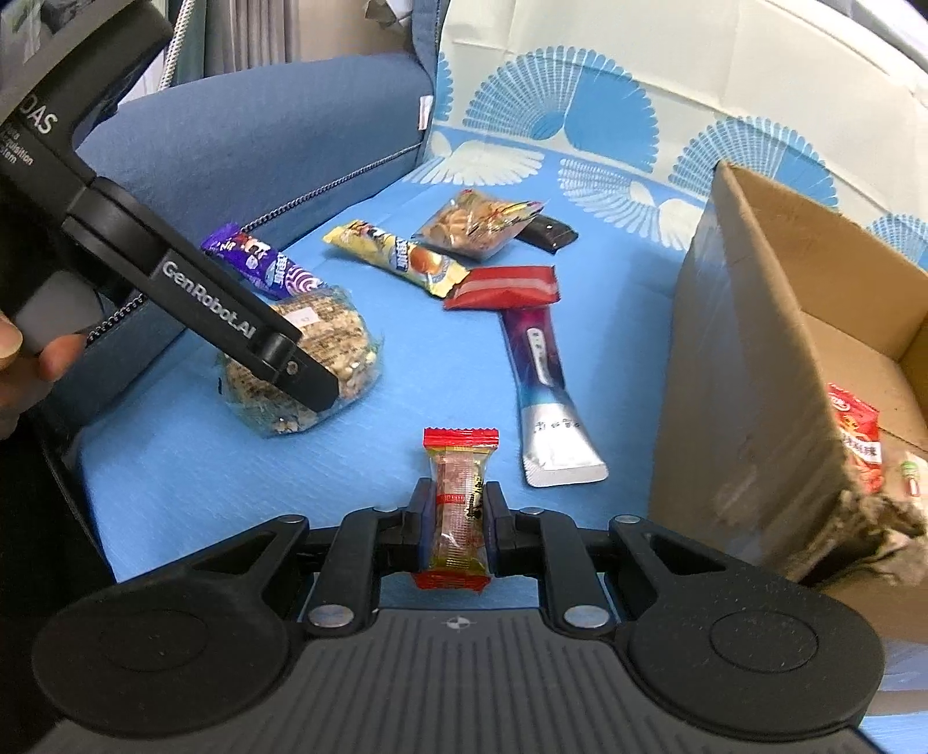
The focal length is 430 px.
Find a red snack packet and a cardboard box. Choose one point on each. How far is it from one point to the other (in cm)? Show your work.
Red snack packet: at (488, 286), depth ≈ 30.3 cm
Cardboard box: at (790, 302), depth ≈ 10.4 cm
Difference across the image ≈ 9.5 cm
Depth difference = 30.3 - 10.4 = 19.9 cm
Total distance = √(difference across the image² + depth difference²) = √(9.5² + 19.9²) = 22.1 cm
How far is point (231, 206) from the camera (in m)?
0.291
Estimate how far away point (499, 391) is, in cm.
25.3
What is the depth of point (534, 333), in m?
0.275
